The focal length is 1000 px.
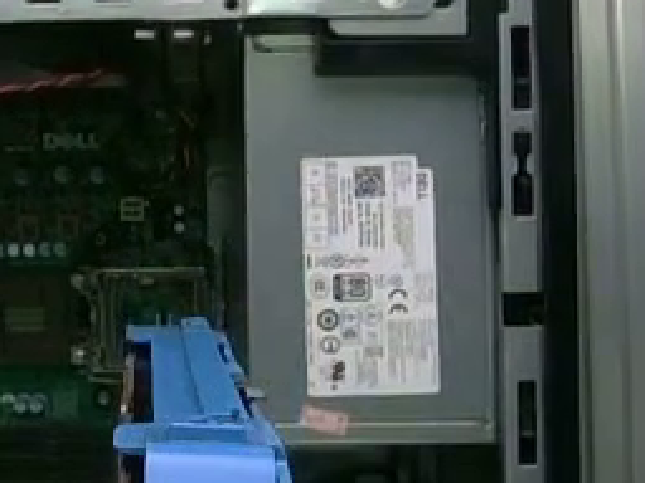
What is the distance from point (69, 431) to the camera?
0.46 metres

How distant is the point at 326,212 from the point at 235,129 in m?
0.06

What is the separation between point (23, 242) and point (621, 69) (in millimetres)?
297

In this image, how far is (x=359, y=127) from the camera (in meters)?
0.33

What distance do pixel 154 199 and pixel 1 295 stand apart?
0.280ft

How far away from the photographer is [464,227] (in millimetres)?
335

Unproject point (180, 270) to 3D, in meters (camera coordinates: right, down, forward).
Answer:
(-0.066, 0.013, 0.456)

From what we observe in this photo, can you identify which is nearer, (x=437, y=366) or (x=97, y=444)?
(x=437, y=366)

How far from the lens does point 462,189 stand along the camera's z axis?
0.34 metres

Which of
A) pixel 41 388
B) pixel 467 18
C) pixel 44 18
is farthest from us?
pixel 41 388

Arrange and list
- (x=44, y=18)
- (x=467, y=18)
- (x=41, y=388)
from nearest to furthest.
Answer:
1. (x=44, y=18)
2. (x=467, y=18)
3. (x=41, y=388)

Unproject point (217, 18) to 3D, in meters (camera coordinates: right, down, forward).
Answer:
(-0.033, -0.070, 0.309)

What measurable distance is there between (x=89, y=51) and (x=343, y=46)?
0.08 metres

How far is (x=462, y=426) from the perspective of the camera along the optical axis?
1.112 ft

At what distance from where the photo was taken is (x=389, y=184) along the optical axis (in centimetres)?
33.2

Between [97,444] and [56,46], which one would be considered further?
[97,444]

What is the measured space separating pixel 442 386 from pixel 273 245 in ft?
0.23

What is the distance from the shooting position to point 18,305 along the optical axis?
0.45m

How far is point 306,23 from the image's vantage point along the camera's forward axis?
1.046ft

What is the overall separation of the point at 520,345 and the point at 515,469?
1.53 inches

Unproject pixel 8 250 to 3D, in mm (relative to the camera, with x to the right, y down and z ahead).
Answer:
(-144, 5, 446)

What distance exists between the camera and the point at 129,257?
45.9cm

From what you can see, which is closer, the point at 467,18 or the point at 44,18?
the point at 44,18
